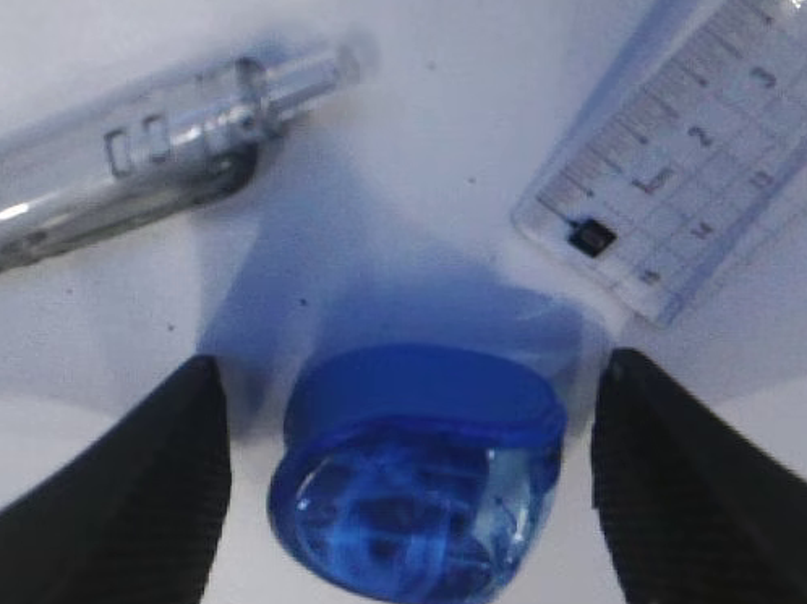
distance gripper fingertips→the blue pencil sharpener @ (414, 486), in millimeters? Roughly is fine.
18
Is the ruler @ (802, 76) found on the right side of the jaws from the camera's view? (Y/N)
Y
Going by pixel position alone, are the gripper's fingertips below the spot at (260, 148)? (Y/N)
Y
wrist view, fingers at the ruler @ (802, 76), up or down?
up
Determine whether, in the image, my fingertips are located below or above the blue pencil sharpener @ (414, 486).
above
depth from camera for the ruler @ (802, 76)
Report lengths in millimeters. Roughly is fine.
97
